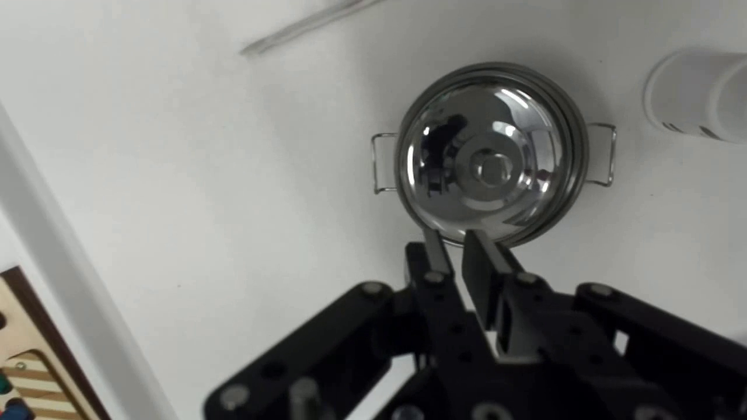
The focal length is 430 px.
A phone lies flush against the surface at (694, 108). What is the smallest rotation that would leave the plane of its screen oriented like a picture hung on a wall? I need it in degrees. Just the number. 4
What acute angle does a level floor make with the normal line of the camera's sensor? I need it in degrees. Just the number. 72
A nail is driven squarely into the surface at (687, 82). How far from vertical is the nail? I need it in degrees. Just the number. 85
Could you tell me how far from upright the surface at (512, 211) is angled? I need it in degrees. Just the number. 84
